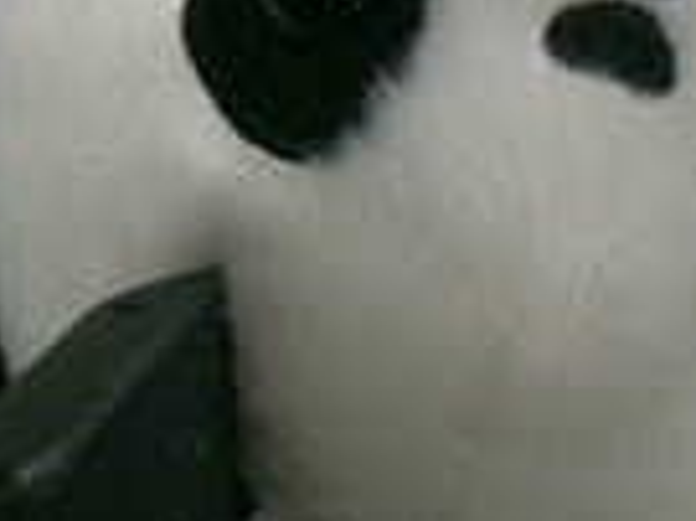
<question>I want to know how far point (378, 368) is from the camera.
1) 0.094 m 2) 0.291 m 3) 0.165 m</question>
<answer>1</answer>
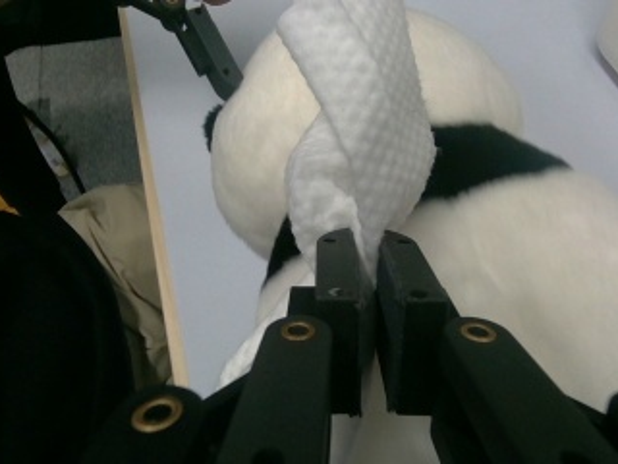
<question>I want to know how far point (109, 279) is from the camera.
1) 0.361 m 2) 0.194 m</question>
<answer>1</answer>
